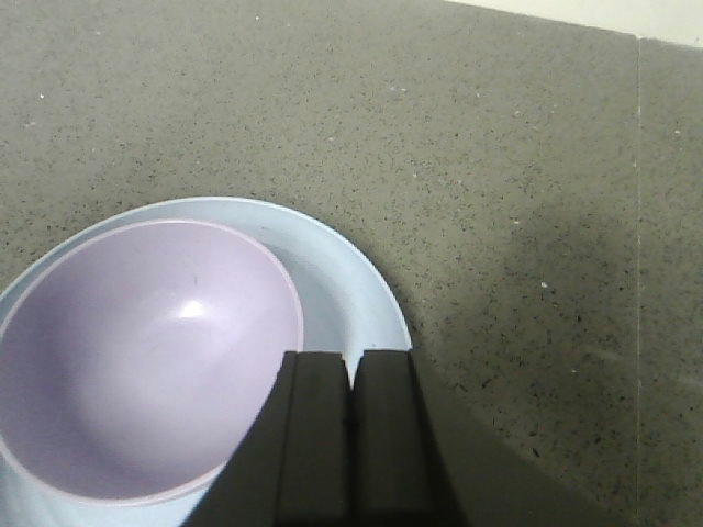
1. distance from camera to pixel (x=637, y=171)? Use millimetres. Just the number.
395
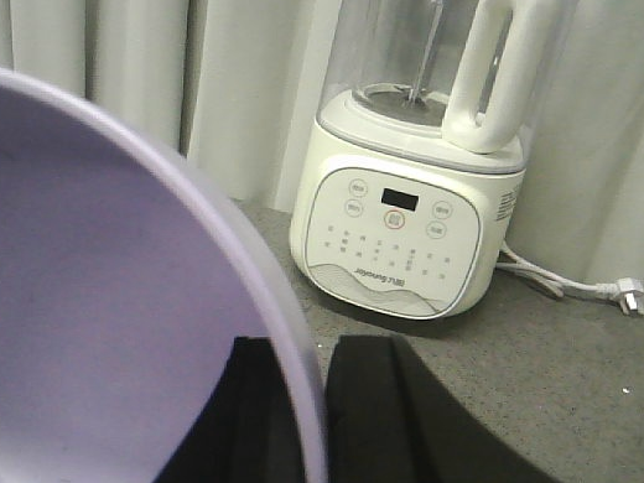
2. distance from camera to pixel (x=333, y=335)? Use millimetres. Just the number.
555
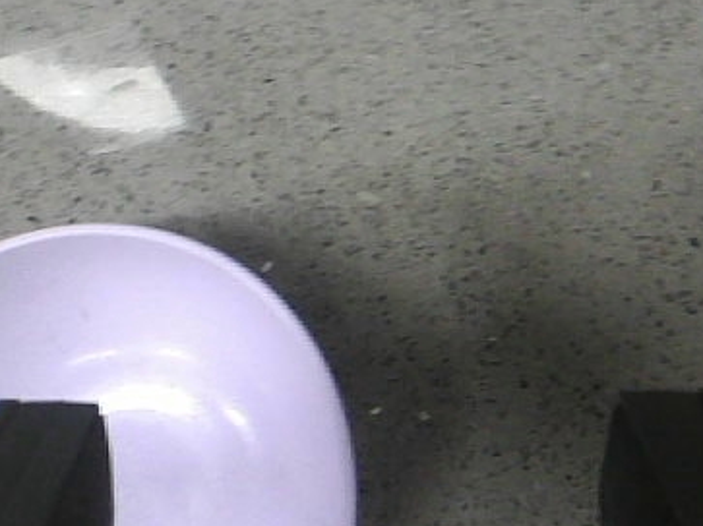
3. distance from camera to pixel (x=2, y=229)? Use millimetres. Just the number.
307
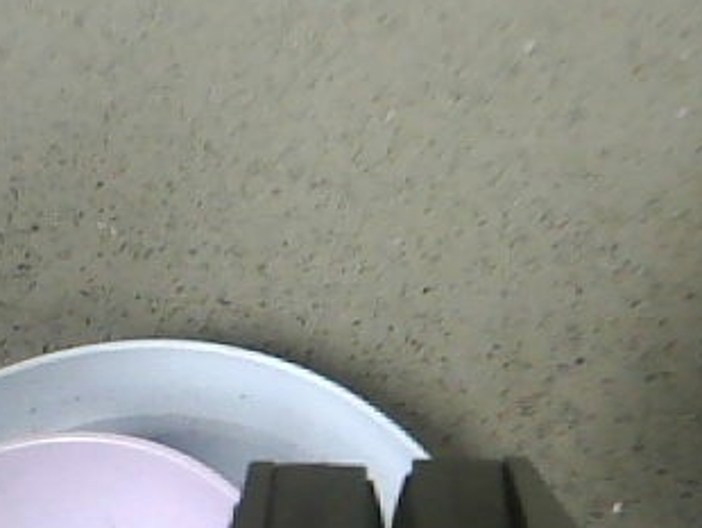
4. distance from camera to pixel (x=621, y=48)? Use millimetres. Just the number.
438
